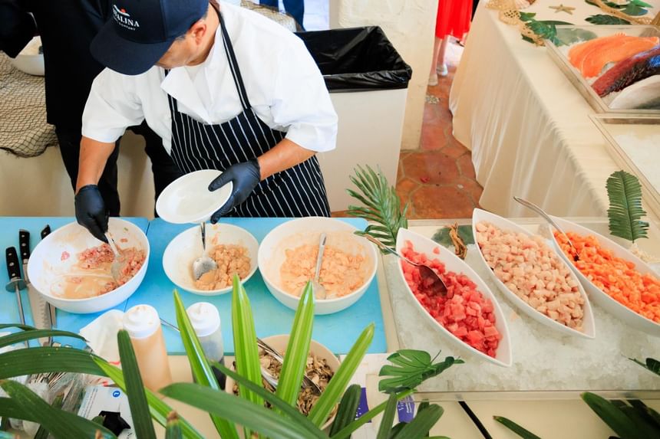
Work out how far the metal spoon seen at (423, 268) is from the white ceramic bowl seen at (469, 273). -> 0.10 m
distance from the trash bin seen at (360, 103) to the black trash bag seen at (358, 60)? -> 0.33 m
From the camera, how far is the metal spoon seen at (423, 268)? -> 1.28 m
